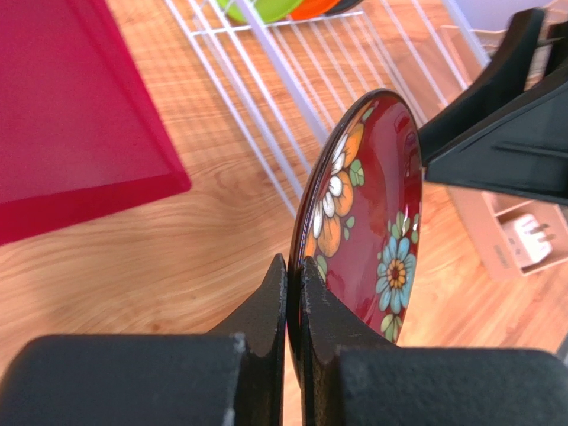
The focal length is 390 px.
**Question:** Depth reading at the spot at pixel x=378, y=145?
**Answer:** 18.7cm

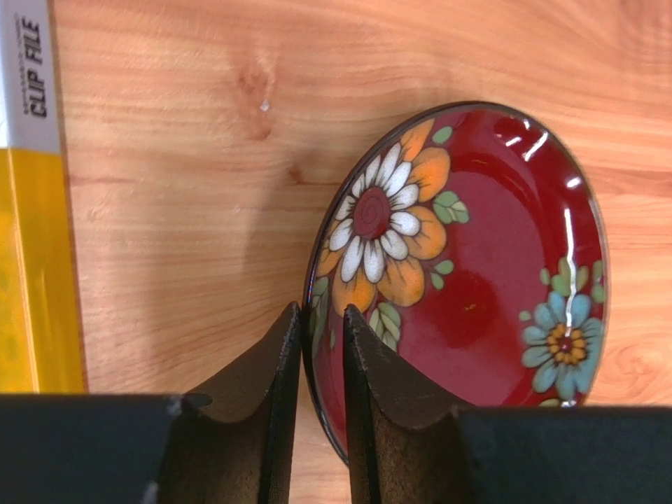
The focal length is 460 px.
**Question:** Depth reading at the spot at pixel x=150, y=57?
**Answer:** 15.2cm

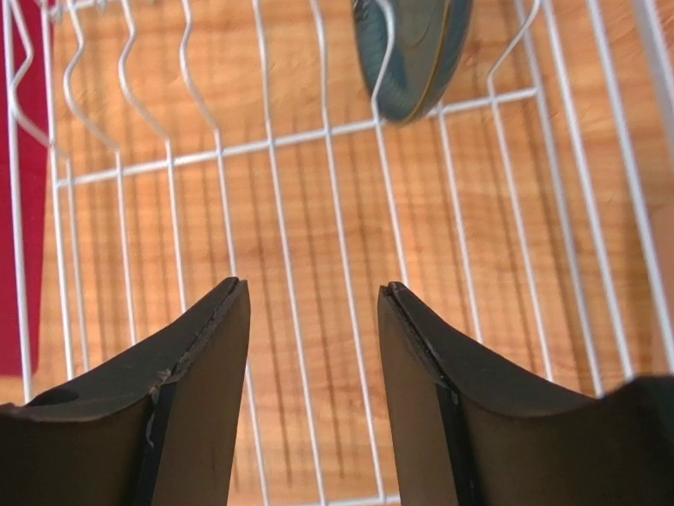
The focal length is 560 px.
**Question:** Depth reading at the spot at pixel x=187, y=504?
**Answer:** 9.1cm

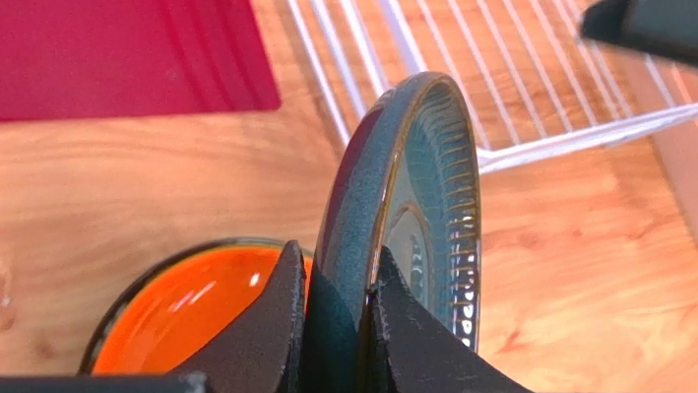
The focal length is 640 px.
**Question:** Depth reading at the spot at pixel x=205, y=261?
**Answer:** 29.2cm

